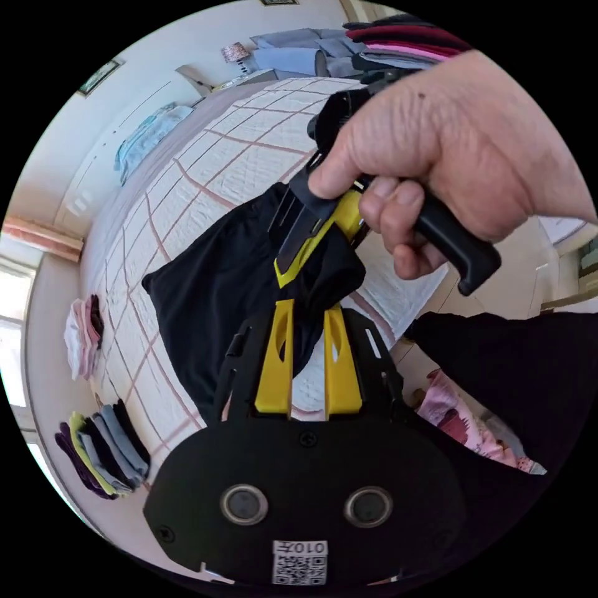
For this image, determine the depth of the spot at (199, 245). Maybe 30.9 centimeters.
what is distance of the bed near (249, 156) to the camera 36.4 centimeters, roughly.
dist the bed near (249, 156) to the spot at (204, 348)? Looks like 49.4 centimeters.
